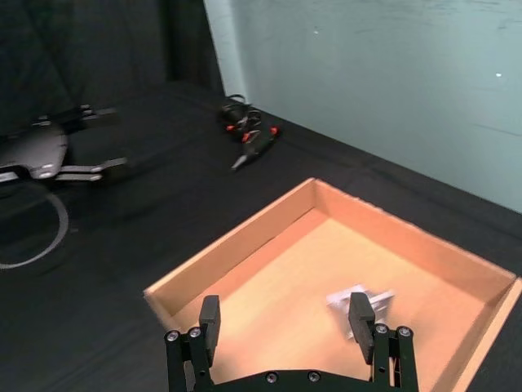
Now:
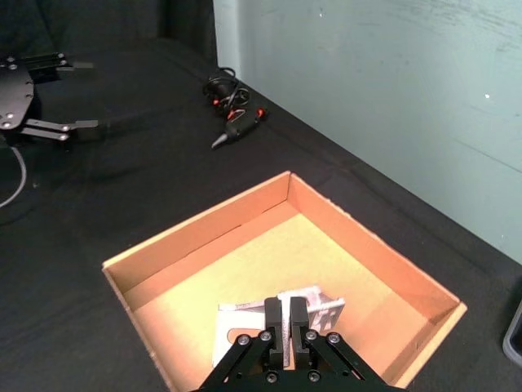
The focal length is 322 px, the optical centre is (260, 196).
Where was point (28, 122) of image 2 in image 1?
[64, 168]
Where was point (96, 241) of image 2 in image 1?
[137, 273]
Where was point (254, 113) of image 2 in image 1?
[268, 131]
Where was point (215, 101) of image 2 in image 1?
[230, 127]
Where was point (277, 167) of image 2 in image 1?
[300, 176]
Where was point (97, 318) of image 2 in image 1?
[148, 345]
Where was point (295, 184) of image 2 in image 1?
[320, 190]
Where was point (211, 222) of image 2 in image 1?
[244, 237]
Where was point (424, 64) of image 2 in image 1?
[427, 57]
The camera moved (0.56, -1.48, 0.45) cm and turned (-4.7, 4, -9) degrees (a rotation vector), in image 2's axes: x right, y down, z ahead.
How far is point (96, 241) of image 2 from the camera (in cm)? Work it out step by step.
In image 1: (137, 273)
Lens distortion: small
With the camera's turn undone = (137, 273) rotated by (4.7, -4, 9) degrees = (104, 225)
Shift in y = 225 - 241 = -16 px
Pixels from centre = 225 - 196 = 29 px
Depth = (focal length * move down - pixels from centre * move ahead) / shift = (322 * (-1.48) - 29 * 0.45) / (-16) = (-476.56 - 13.05) / (-16) = -489.61 / (-16) = 30.6 cm
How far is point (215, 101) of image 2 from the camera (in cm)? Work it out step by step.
In image 1: (230, 127)
Lens distortion: small
With the camera's turn undone = (230, 127) rotated by (4.7, -4, 9) degrees = (220, 92)
Shift in y = 92 - 101 = -9 px, too small to triangulate
Depth by eye: about 47.4 cm
